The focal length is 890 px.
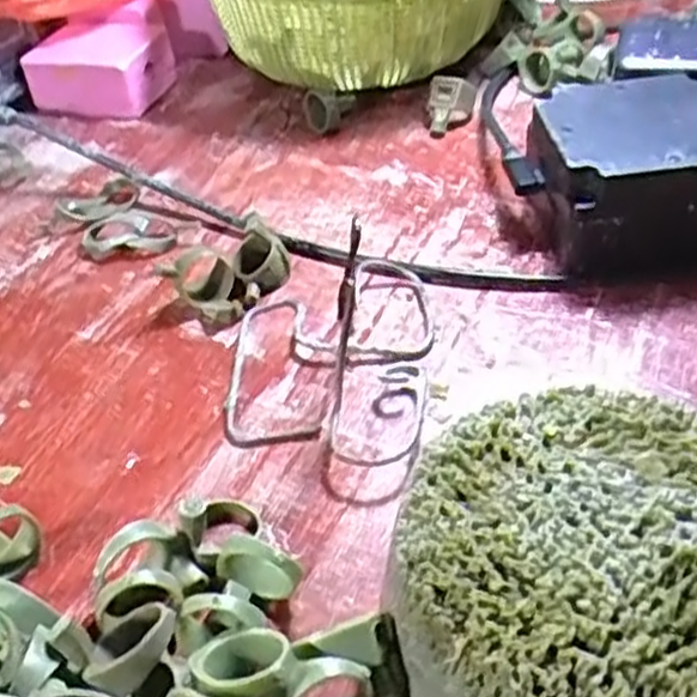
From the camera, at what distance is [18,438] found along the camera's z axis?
1.061ft

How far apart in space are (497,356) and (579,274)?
0.05 metres

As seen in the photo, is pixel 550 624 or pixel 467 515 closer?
pixel 550 624

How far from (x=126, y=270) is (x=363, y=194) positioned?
0.12 meters

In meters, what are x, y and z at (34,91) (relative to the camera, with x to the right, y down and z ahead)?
(-0.186, -0.152, 0.514)

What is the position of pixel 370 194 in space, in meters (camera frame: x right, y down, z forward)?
(0.011, -0.074, 0.427)

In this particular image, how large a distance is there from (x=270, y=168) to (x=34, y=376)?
0.17 meters

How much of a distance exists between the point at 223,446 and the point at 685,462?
0.497ft

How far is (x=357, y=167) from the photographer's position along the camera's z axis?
451 mm

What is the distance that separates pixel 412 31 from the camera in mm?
460

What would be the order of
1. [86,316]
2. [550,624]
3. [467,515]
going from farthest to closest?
[86,316], [467,515], [550,624]

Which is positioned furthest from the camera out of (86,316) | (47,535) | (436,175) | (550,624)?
(436,175)

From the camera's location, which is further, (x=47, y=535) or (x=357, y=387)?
(x=357, y=387)

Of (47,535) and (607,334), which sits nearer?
(47,535)

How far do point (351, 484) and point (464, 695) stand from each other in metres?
0.10

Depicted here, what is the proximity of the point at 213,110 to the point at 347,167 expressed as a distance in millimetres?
107

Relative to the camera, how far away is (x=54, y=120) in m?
0.51

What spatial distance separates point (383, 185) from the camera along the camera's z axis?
0.43 metres

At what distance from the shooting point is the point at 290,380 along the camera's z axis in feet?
1.10

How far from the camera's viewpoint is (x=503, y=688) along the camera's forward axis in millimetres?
202

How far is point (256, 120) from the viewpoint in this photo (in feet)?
1.61

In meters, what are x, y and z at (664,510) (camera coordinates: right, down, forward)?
(0.077, 0.039, 0.222)

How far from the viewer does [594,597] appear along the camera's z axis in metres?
0.21
